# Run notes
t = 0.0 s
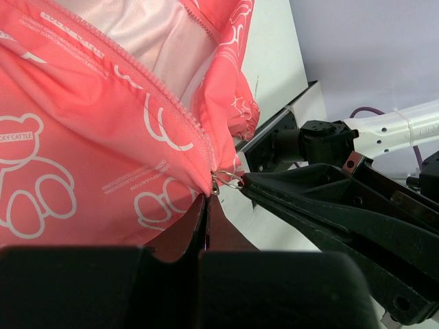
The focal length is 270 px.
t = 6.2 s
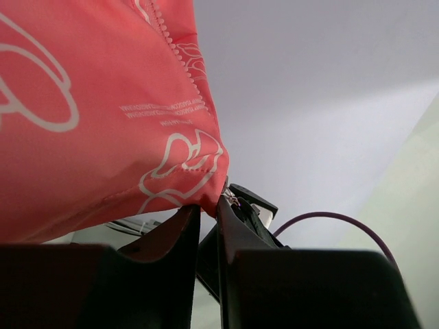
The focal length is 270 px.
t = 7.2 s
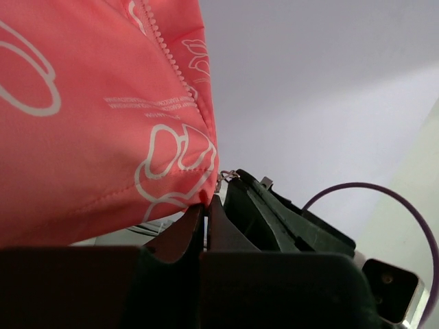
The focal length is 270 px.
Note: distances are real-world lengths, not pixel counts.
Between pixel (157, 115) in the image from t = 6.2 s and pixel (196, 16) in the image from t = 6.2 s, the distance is 634 mm.
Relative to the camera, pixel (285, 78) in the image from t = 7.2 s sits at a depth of 743 mm.
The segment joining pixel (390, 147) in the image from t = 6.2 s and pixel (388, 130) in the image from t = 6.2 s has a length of 56 mm.
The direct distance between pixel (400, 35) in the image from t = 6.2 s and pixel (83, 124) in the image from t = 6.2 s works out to 905 mm.
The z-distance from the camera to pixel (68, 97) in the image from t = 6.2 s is 103 mm.
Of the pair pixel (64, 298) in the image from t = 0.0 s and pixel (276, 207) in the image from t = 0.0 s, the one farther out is pixel (276, 207) in the image from t = 0.0 s.
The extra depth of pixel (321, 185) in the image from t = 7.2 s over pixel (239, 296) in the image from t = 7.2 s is 819 mm.
